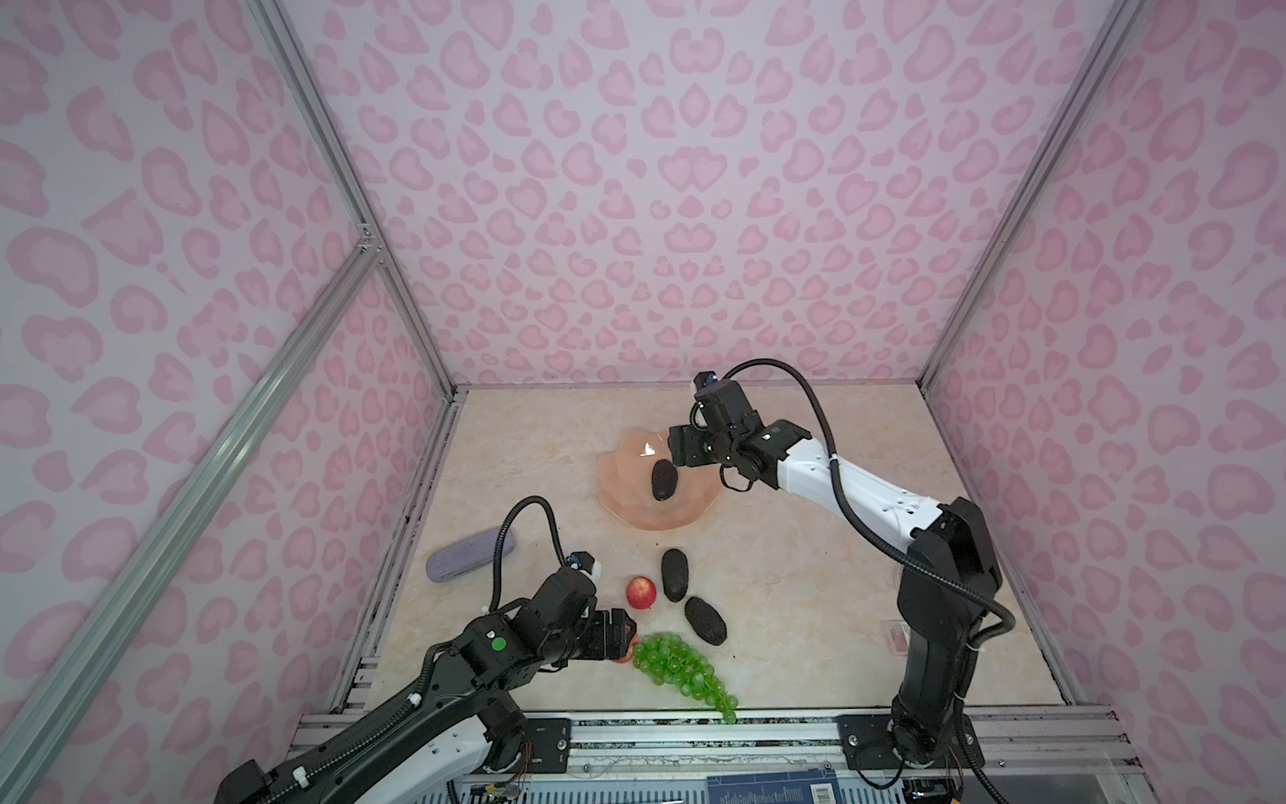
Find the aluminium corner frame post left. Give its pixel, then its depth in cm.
(426, 333), 113.2 cm
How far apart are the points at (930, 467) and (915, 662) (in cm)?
58.7
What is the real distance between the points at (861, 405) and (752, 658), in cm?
65.9
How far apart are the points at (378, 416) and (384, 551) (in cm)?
27.4
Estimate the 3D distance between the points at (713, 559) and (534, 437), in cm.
48.7
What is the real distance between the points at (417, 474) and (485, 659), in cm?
70.4
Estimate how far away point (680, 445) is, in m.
0.805
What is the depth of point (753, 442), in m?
0.639
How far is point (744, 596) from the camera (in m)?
0.897
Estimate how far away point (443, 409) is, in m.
1.257
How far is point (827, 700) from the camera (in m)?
0.790
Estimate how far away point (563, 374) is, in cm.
125.2
